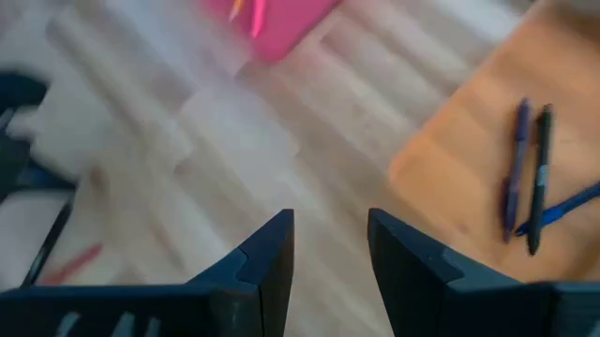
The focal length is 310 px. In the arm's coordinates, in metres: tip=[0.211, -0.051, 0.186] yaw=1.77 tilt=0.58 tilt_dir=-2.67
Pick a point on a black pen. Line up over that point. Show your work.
Black pen: pixel (545, 122)
Spot straight below the gripper: (351, 228)
Error right in the picture ≈ 0.184 m
Error up in the picture ≈ 0.099 m
Picture right, in the arm's axes = (cos(yaw), sin(yaw)) = (cos(1.77), sin(1.77)) = (-0.198, 0.980)
Picture up, in the arm's axes = (-sin(yaw), cos(yaw)) = (-0.980, -0.198)
Move = error right · picture right + error up · picture up = 0.184 · (-0.198, 0.980) + 0.099 · (-0.980, -0.198) = (-0.133, 0.161) m
Target = tip + move = (0.211, -0.051) + (-0.133, 0.161) = (0.078, 0.110) m
Length of the move = √((-0.133)² + 0.161²) = 0.209 m
Lined up already (within 0.02 m)? 0.209 ≥ 0.02, so no
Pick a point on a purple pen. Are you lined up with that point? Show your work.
Purple pen: pixel (521, 131)
Spot straight below the gripper: (351, 228)
Error right in the picture ≈ 0.161 m
Error up in the picture ≈ 0.090 m
Picture right, in the arm's axes = (cos(yaw), sin(yaw)) = (cos(1.77), sin(1.77)) = (-0.198, 0.980)
Picture up, in the arm's axes = (-sin(yaw), cos(yaw)) = (-0.980, -0.198)
Move = error right · picture right + error up · picture up = 0.161 · (-0.198, 0.980) + 0.090 · (-0.980, -0.198) = (-0.120, 0.140) m
Target = tip + move = (0.211, -0.051) + (-0.120, 0.140) = (0.091, 0.089) m
Length of the move = √((-0.120)² + 0.140²) = 0.184 m
Lined up (within 0.02 m)? 0.184 ≥ 0.02, so no
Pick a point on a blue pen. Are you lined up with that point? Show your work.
Blue pen: pixel (557, 211)
Spot straight below the gripper: (351, 228)
Error right in the picture ≈ 0.184 m
Error up in the picture ≈ 0.015 m
Picture right, in the arm's axes = (cos(yaw), sin(yaw)) = (cos(1.77), sin(1.77)) = (-0.198, 0.980)
Picture up, in the arm's axes = (-sin(yaw), cos(yaw)) = (-0.980, -0.198)
Move = error right · picture right + error up · picture up = 0.184 · (-0.198, 0.980) + 0.015 · (-0.980, -0.198) = (-0.051, 0.177) m
Target = tip + move = (0.211, -0.051) + (-0.051, 0.177) = (0.160, 0.126) m
Length of the move = √((-0.051)² + 0.177²) = 0.184 m
Lined up (within 0.02 m)? 0.184 ≥ 0.02, so no
